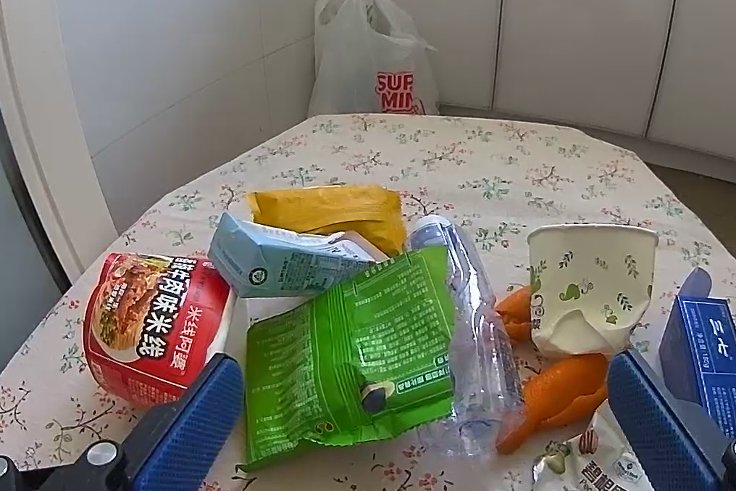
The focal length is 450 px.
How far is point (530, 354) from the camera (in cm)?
28.7
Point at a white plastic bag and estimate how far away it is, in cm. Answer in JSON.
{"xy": [367, 43], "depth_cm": 85.5}
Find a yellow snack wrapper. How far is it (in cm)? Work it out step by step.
Location: (367, 210)
Edges: (264, 191), (404, 226)
Apparent span = sqrt((404 - 264)^2 + (226 - 191)^2) = 144 px
True span: about 12.1 cm
Distance from the camera = focal length * true span / apparent span = 450 * 12.1 / 144 = 37.8 cm
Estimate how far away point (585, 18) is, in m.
0.892
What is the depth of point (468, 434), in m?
0.216
